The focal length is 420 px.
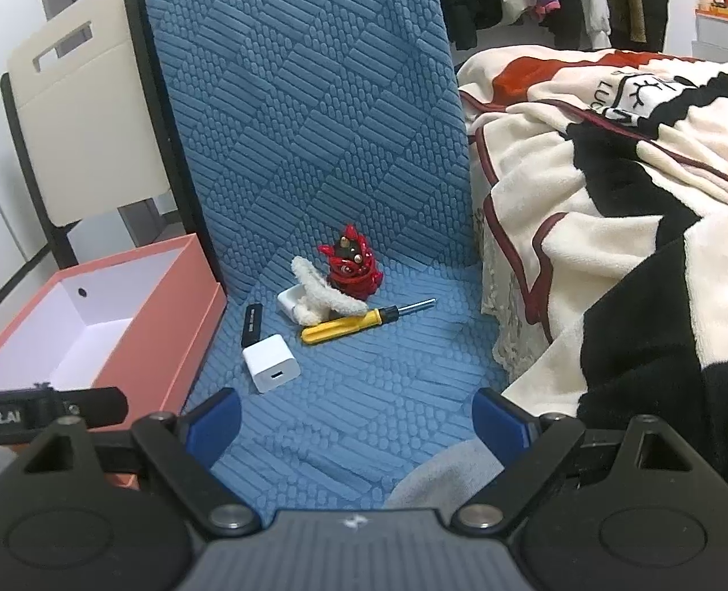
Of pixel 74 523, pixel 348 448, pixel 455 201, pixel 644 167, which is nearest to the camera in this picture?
pixel 74 523

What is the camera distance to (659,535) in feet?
0.143

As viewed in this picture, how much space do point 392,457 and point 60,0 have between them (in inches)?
87.12

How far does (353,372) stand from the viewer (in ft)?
1.457

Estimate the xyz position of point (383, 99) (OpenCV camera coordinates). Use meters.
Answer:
(0.024, -0.234, 0.462)

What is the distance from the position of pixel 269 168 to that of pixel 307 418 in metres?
0.313

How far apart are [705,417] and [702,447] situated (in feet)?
0.047

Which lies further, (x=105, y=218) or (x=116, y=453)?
(x=105, y=218)

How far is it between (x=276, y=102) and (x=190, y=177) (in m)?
0.165

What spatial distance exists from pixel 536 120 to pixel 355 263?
27.2cm

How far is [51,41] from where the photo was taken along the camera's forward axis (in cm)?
42.3

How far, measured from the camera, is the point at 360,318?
0.491m

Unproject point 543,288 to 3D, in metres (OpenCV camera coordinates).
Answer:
(0.128, -0.005, 0.281)

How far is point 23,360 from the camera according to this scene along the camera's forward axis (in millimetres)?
483

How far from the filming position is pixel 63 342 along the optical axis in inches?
22.85

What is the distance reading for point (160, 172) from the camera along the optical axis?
1.735 feet

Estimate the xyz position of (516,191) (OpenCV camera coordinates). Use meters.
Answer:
(0.134, -0.091, 0.345)

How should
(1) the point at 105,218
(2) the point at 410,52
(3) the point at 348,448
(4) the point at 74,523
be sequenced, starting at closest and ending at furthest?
(4) the point at 74,523 < (3) the point at 348,448 < (2) the point at 410,52 < (1) the point at 105,218

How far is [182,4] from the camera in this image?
397mm

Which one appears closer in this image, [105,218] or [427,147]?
[427,147]

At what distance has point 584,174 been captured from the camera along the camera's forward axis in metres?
0.310

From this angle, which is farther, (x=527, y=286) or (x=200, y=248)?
(x=200, y=248)

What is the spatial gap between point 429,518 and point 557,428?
4.2 cm
